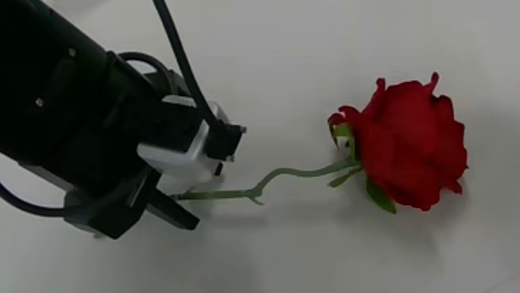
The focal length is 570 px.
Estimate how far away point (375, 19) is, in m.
0.464
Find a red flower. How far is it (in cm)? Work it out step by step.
Location: (410, 142)
Endpoints: (376, 91), (447, 188)
Span in the image = sqrt((447 - 376)^2 + (188 - 91)^2) = 120 px
True span: about 7.1 cm
Distance = focal length * true span / span in the image = 570 * 7.1 / 120 = 33.7 cm
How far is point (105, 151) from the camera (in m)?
0.331
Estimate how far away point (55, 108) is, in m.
0.310
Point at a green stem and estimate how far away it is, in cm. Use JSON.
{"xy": [253, 194], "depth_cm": 41.8}
